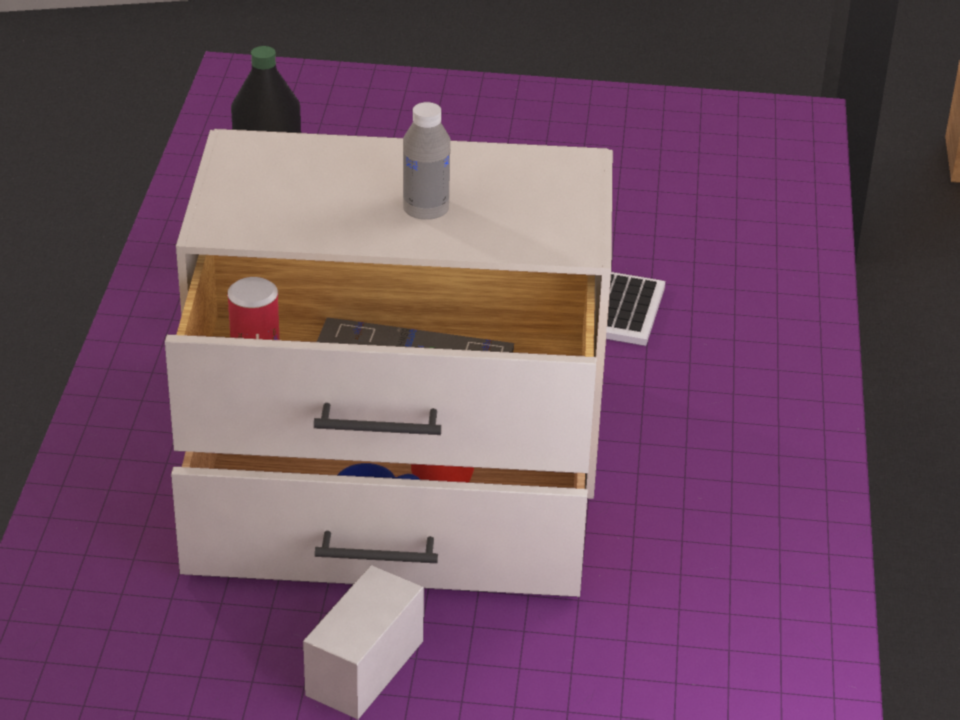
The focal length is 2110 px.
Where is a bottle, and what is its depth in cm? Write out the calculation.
Pixel: (426, 164)
Edge pixels: (426, 103), (426, 219)
Apparent span = 219 - 103 = 116 px
Physical span ~ 13.1 cm
Distance = focal length * physical span / apparent span = 2110 * 13.1 / 116 = 238.3 cm
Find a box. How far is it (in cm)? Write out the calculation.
Pixel: (363, 641)
Edge pixels: (315, 699), (411, 583)
Apparent span = sqrt((411 - 315)**2 + (699 - 583)**2) = 151 px
Physical span ~ 15.6 cm
Distance = focal length * physical span / apparent span = 2110 * 15.6 / 151 = 218.0 cm
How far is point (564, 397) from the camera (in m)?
2.173
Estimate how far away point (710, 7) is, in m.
4.690
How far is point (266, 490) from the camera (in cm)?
224.4
